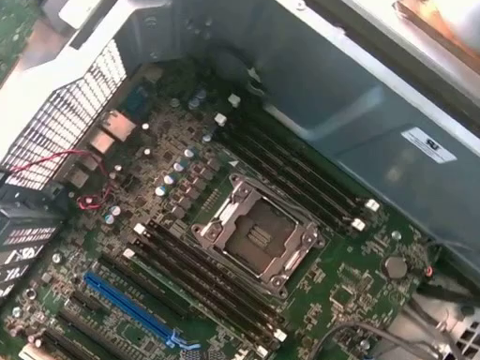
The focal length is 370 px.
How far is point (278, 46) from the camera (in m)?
0.23
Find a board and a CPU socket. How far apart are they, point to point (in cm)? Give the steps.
Board: pixel (340, 284), depth ≈ 33.0 cm
CPU socket: pixel (259, 232), depth ≈ 32.7 cm
Gap across the image ≈ 8.7 cm
Depth gap = 33.0 - 32.7 = 0.3 cm
Total distance = √(gap across the image² + depth gap²) = √(8.7² + 0.3²) = 8.7 cm
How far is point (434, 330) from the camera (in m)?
0.35
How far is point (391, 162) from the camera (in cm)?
26.6
